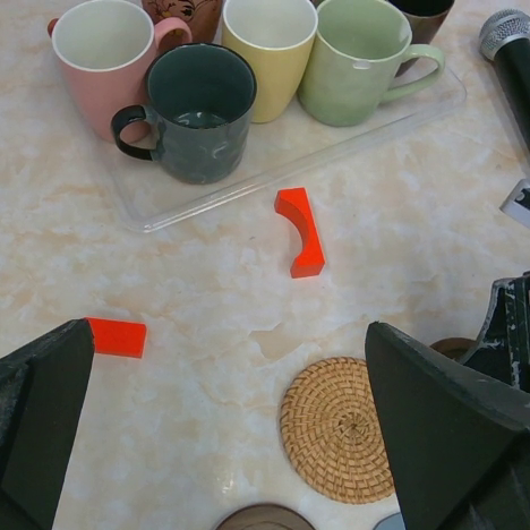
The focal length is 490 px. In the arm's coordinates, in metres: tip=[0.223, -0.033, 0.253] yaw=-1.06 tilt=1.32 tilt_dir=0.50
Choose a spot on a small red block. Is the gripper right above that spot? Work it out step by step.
Small red block: pixel (119, 334)
Spot straight below the gripper: (210, 439)
Offset right in the picture ~ -0.073 m
Offset up in the picture ~ 0.076 m
Picture right, in the arm's axes = (cos(yaw), sin(yaw)) = (cos(-1.06), sin(-1.06)) = (0.489, -0.872)
Picture up, in the arm's axes = (-sin(yaw), cos(yaw)) = (0.872, 0.489)
Move = offset right * picture right + offset up * picture up = -0.073 * (0.489, -0.872) + 0.076 * (0.872, 0.489) = (0.031, 0.101) m
Goal = tip + move = (0.223, -0.033) + (0.031, 0.101) = (0.254, 0.068) m
Distance to move = sqrt(0.031**2 + 0.101**2) = 0.106 m
Lined up (within 0.02 m)? 0.106 >= 0.02, so no
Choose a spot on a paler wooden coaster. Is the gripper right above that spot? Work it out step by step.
Paler wooden coaster: pixel (332, 438)
Spot straight below the gripper: (210, 439)
Offset right in the picture ~ 0.091 m
Offset up in the picture ~ 0.001 m
Picture right, in the arm's axes = (cos(yaw), sin(yaw)) = (cos(-1.06), sin(-1.06)) = (0.489, -0.872)
Picture up, in the arm's axes = (-sin(yaw), cos(yaw)) = (0.872, 0.489)
Move = offset right * picture right + offset up * picture up = 0.091 * (0.489, -0.872) + 0.001 * (0.872, 0.489) = (0.045, -0.079) m
Goal = tip + move = (0.223, -0.033) + (0.045, -0.079) = (0.268, -0.112) m
Distance to move = sqrt(0.045**2 + (-0.079)**2) = 0.091 m
Lined up (within 0.02 m)? 0.091 >= 0.02, so no
